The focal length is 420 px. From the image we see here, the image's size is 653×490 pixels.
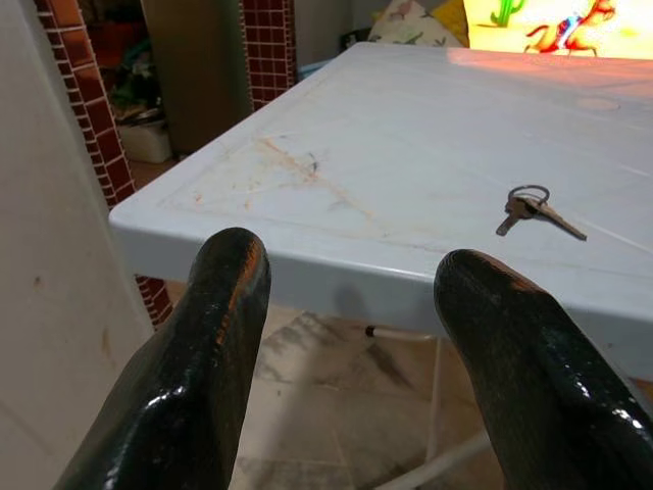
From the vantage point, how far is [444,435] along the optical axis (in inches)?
36.17

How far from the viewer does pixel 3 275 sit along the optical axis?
0.596m

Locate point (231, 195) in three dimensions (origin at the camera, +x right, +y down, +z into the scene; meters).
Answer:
(-0.078, -0.039, 0.330)

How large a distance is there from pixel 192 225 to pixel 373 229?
0.422ft

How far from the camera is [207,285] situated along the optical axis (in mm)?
73

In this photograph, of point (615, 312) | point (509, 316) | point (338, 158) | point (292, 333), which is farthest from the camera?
point (292, 333)

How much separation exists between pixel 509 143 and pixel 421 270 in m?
0.237

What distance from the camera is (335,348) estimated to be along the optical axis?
113.1 centimetres

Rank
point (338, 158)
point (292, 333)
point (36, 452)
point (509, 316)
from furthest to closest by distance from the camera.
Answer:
point (292, 333), point (36, 452), point (338, 158), point (509, 316)

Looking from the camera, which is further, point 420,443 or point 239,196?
point 420,443

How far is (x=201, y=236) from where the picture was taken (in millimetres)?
284

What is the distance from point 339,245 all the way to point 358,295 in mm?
35

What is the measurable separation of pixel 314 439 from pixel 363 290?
0.780 metres

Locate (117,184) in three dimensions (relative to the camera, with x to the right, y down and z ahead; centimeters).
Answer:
(-38.2, -10.9, 74.6)

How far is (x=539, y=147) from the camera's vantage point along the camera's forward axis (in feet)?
1.311

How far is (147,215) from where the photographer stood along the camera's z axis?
308 mm

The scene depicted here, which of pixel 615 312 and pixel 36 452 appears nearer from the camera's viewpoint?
pixel 615 312

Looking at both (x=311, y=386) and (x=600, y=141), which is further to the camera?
(x=311, y=386)

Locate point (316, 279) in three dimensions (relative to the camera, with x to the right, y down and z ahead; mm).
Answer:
(-8, 22, 265)

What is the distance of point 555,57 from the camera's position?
0.896 meters

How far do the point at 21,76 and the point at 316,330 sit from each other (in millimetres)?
873

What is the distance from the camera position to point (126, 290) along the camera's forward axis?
832 mm

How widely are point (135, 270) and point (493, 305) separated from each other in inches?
11.72
